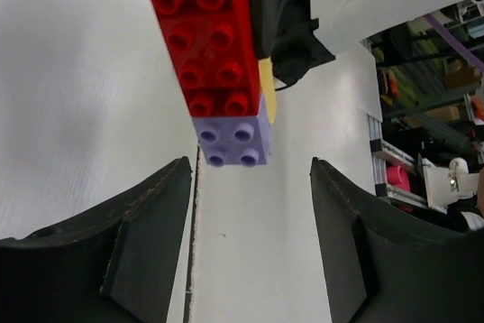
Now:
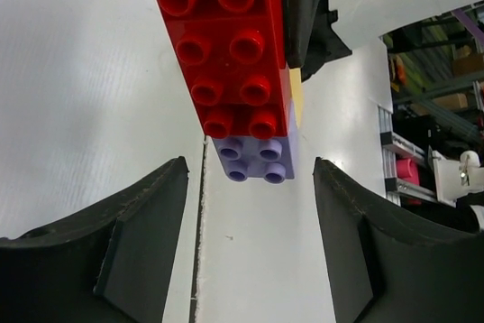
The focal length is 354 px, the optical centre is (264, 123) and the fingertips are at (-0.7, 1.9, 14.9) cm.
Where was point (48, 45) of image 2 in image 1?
[52, 51]
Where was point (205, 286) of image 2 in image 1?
[199, 280]
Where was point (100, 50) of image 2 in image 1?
[100, 57]
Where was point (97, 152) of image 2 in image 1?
[98, 150]
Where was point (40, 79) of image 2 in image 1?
[45, 82]
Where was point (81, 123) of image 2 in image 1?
[83, 123]
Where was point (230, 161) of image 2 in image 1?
[210, 146]
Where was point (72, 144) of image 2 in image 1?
[74, 143]
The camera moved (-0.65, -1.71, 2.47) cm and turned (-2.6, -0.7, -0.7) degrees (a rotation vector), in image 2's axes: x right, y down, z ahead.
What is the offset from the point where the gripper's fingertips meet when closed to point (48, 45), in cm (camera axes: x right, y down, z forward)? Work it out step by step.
In image 1: (52, 51)
Lens distortion: small
Without the rotation = (52, 51) rotated by (2.6, 0.7, 0.7) degrees = (57, 32)
Parallax in y = 32 − 45 = -13 px
Pixels from centre = 32 − 123 = -91 px
Depth = (focal length × move down − pixels from centre × move ahead) / parallax = (354 × (-1.71) − (-91) × 2.47) / (-13) = (-605.34 − (-224.77)) / (-13) = -380.57 / (-13) = 29.3 cm
Right of the camera ≈ -18.2 cm
Down from the camera ≈ -6.5 cm
Offset = (right, down, depth) − fingertips = (-18.2, -6.5, 29.3) − (-0.7, 1.9, 14.9) = (-17.5, -8.4, 14.4) cm
Would the fingertips close on that exact spot? no
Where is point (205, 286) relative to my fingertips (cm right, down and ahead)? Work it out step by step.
In image 1: (199, 280)
Lens distortion: small
Without the rotation = (199, 280) rotated by (2.6, 0.7, 0.7) degrees = (203, 260)
Parallax in y = 260 − 286 = -26 px
Pixels from centre = 260 − 123 = 137 px
Depth = (focal length × move down − pixels from centre × move ahead) / parallax = (354 × (-1.71) − 137 × 2.47) / (-26) = (-605.34 − 338.39) / (-26) = -943.73 / (-26) = 36.3 cm
Right of the camera ≈ -6.2 cm
Down from the camera ≈ 16.9 cm
Offset = (right, down, depth) − fingertips = (-6.2, 16.9, 36.3) − (-0.7, 1.9, 14.9) = (-5.5, 15.0, 21.4) cm
Would the fingertips close on that exact spot? no
